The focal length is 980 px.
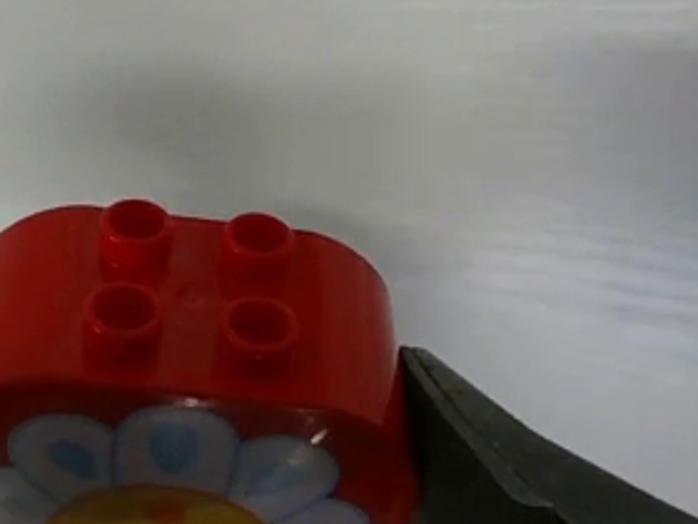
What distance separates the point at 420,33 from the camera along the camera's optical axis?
236 mm

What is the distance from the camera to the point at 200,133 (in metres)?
0.284

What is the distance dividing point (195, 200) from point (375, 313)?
0.563 ft

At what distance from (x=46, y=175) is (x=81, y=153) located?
0.86 inches

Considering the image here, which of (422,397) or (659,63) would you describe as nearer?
(422,397)

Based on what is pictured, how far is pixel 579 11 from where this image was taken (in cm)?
21.5

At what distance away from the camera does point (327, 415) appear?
113 millimetres

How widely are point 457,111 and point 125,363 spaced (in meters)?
0.144

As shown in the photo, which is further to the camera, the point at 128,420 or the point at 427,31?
the point at 427,31

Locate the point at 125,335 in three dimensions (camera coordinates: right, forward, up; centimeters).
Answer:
(-2.6, 11.0, -0.8)

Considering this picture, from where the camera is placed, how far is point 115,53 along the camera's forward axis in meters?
0.289

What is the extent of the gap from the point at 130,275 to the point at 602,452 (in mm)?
163

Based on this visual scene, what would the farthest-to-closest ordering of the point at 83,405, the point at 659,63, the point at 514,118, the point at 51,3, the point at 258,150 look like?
the point at 51,3, the point at 258,150, the point at 514,118, the point at 659,63, the point at 83,405

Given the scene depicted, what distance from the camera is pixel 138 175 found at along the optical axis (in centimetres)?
30.4

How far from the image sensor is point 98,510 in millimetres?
119

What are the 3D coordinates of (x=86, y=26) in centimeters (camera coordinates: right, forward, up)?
(-8.1, 29.2, 7.3)

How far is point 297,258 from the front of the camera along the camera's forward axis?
0.438 feet

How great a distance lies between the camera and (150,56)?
0.283 meters

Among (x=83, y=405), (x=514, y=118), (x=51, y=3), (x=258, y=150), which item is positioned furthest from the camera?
(x=51, y=3)

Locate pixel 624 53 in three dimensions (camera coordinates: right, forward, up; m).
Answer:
(0.057, 0.213, 0.044)

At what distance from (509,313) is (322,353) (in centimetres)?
13.9

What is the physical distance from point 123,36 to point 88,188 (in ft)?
0.189

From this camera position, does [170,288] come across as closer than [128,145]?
Yes
